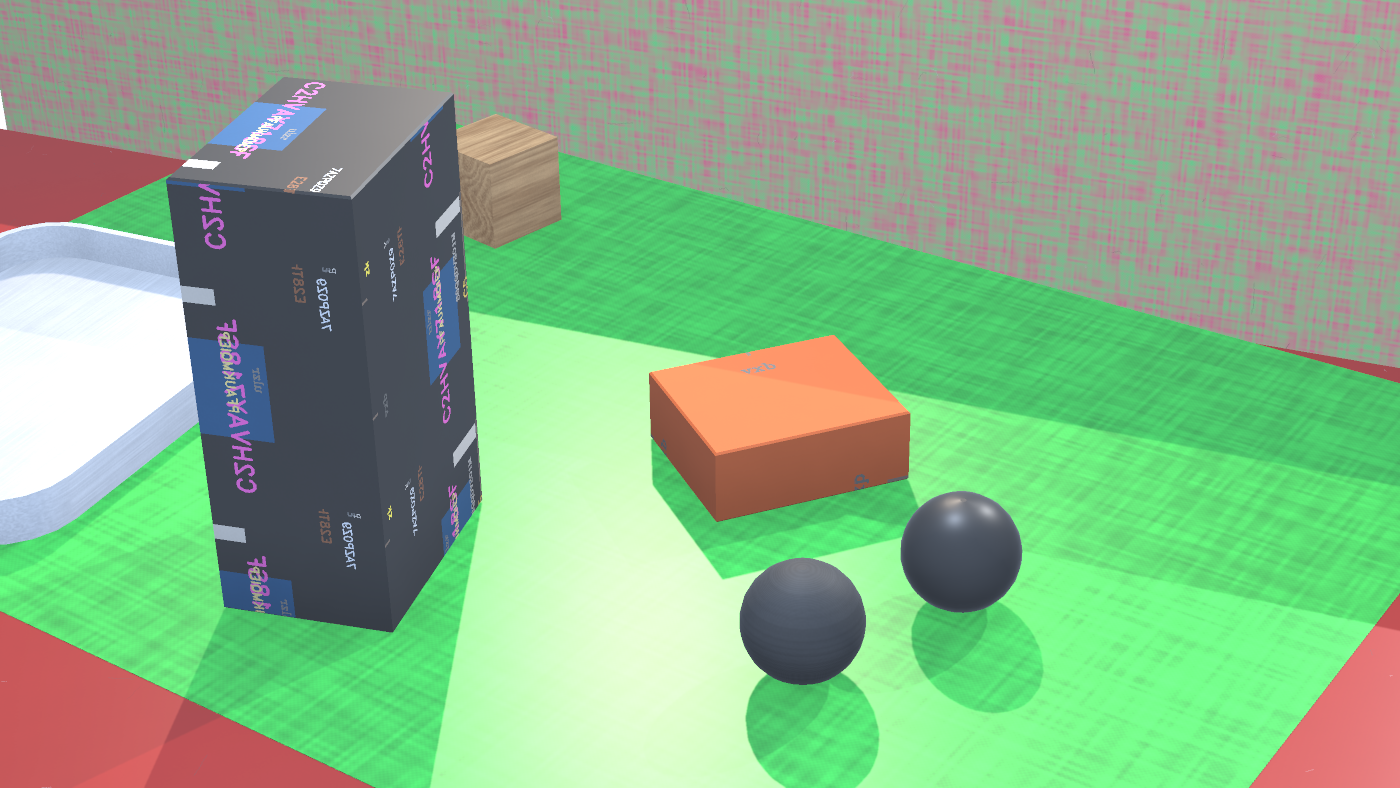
How far off is point (182, 464) from whoever took this picture, in cm? A rough figure will do. Don't use digits.
Answer:
ninety-four centimetres
Tell me how far into the scene the block near (507, 180) sits, measured from the camera. Answer in cm. A rough figure will do. Don't use digits.
Answer:
one hundred ten centimetres
Is point (733, 342) further away from the camera than point (383, 484)? Yes or no?
Answer:
yes
Determine whether the ball near (961, 551) or point (587, 347) is closer to the camera.
Answer:
the ball near (961, 551)
